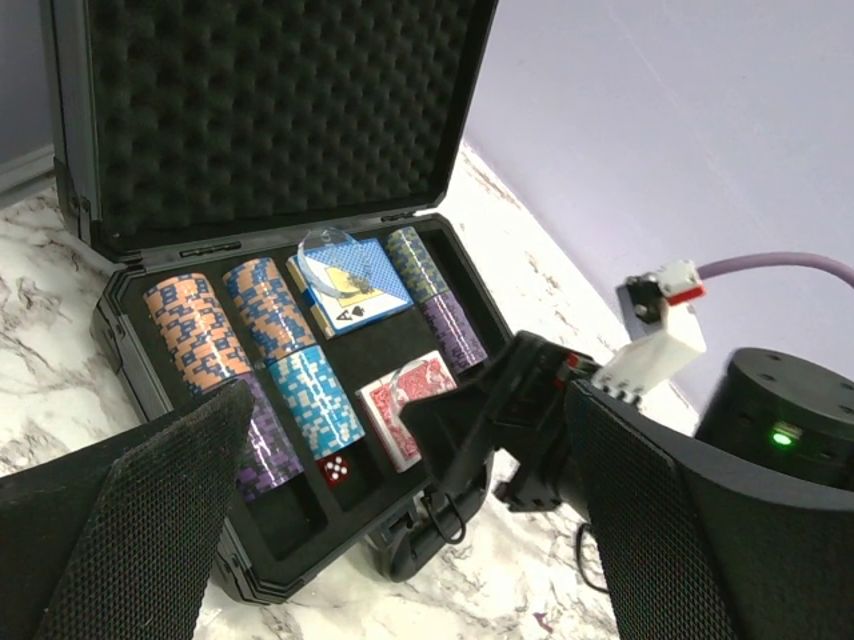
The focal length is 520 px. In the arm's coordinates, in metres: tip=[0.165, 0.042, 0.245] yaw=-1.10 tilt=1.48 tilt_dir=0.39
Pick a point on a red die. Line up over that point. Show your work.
Red die: pixel (334, 466)
Spot straight below the gripper: (158, 530)
Offset right in the picture ≈ 0.085 m
Offset up in the picture ≈ 0.043 m
Picture right, in the arm's axes = (cos(yaw), sin(yaw)) = (cos(-1.10), sin(-1.10)) = (0.454, -0.891)
Picture up, in the arm's axes = (-sin(yaw), cos(yaw)) = (0.891, 0.454)
Move = offset right * picture right + offset up * picture up = 0.085 * (0.454, -0.891) + 0.043 * (0.891, 0.454) = (0.077, -0.056) m
Goal = tip + move = (0.165, 0.042) + (0.077, -0.056) = (0.242, -0.014) m
Length of the move = sqrt(0.077^2 + (-0.056)^2) = 0.095 m
Lined up before moving (within 0.02 m)? 0.095 >= 0.02, so no
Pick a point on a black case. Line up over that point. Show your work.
Black case: pixel (227, 127)
Spot straight below the gripper: (158, 530)
Offset right in the picture ≈ -0.047 m (measured parallel to the ground, though from here the point appears right of the landing spot)
Offset up in the picture ≈ 0.223 m
Picture right, in the arm's axes = (cos(yaw), sin(yaw)) = (cos(-1.10), sin(-1.10)) = (0.454, -0.891)
Picture up, in the arm's axes = (-sin(yaw), cos(yaw)) = (0.891, 0.454)
Move = offset right * picture right + offset up * picture up = -0.047 * (0.454, -0.891) + 0.223 * (0.891, 0.454) = (0.177, 0.143) m
Goal = tip + move = (0.165, 0.042) + (0.177, 0.143) = (0.342, 0.185) m
Length of the move = sqrt(0.177^2 + 0.143^2) = 0.228 m
Lined up before moving (within 0.02 m)? 0.228 >= 0.02, so no
